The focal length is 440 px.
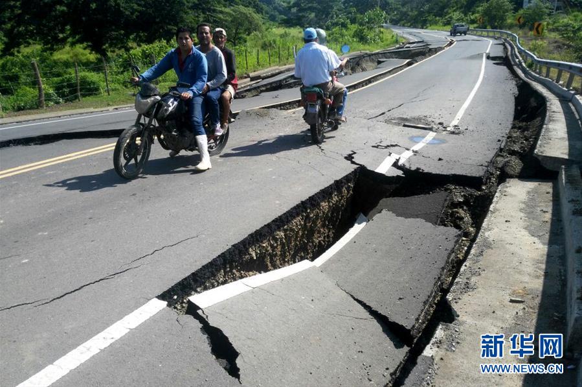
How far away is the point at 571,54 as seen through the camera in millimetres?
25297

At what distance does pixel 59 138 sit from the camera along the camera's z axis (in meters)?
8.53

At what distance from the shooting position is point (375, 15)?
6184 centimetres

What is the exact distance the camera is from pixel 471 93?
46.5 ft

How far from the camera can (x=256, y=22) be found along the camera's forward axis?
34781 mm

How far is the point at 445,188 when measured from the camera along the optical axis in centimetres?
619

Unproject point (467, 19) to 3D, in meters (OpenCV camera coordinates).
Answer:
(30.30, -29.85, 75.94)

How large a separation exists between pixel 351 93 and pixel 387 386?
531 inches

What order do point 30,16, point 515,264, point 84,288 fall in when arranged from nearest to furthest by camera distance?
point 84,288, point 515,264, point 30,16

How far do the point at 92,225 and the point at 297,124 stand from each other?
18.8 ft

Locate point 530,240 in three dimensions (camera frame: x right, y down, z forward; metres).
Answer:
(2.51, 0.49, 4.64)

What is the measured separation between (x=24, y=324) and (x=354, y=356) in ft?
7.42

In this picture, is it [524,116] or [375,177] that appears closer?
[375,177]

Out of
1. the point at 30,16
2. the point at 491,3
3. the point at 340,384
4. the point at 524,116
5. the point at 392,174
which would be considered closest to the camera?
the point at 340,384

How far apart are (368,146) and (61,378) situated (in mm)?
6138

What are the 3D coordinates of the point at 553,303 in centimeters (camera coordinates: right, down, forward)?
(212, 89, 359)

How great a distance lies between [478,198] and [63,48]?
106 feet

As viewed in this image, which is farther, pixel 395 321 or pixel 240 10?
pixel 240 10

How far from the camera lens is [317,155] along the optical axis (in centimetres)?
717

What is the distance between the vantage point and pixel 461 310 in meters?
3.64

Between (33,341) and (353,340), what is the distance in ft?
6.98

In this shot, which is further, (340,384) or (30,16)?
(30,16)

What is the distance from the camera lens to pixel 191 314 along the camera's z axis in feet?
10.4
